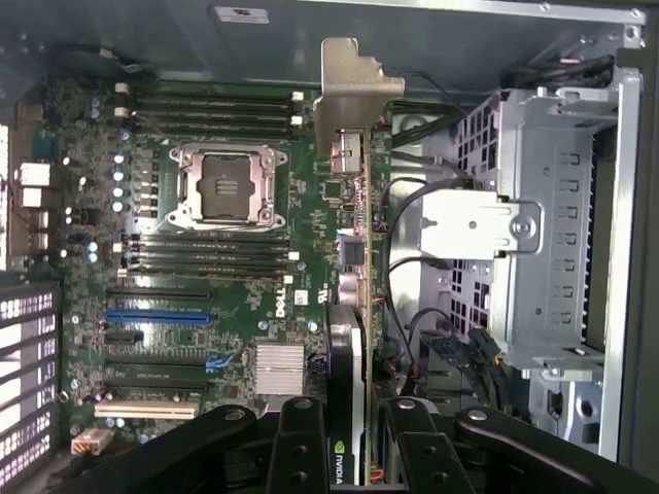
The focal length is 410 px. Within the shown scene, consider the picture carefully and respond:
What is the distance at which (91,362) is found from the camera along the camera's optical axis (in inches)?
14.10

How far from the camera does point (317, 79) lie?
0.343 m

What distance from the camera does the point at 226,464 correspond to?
93mm

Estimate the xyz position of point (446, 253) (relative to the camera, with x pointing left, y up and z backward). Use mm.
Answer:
(-82, -1, -284)

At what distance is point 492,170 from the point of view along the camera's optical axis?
295mm

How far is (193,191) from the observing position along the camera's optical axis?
35.3 centimetres

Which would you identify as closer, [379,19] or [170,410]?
[379,19]

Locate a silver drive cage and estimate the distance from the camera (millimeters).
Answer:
(546, 227), 287 millimeters

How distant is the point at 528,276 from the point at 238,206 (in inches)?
9.39

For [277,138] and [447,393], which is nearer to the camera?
[447,393]

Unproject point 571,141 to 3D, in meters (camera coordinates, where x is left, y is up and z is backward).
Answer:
(-0.172, 0.078, -0.284)

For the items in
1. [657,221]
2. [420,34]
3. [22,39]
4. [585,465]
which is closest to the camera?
[585,465]

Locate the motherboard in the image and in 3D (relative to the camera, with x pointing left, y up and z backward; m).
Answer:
(226, 256), at (0.090, -0.004, -0.357)

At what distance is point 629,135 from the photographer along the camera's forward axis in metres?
0.219

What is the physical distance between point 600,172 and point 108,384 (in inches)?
16.89

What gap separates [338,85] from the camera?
12.5 cm

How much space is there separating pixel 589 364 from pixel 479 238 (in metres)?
0.102

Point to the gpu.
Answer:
(354, 298)

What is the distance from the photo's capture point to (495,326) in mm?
289

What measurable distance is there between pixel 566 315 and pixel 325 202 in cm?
20.8
